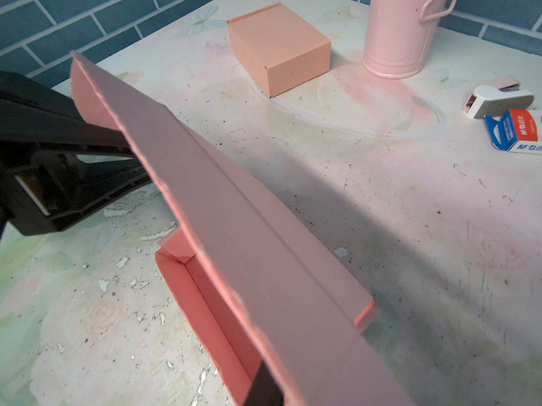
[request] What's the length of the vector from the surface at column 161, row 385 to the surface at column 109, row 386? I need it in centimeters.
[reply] 4.4
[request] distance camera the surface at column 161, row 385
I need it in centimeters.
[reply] 19.1
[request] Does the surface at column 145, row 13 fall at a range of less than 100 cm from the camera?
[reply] yes
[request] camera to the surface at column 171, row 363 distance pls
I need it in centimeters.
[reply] 19.7
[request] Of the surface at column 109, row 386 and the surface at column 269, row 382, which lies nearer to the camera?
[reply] surface at column 269, row 382
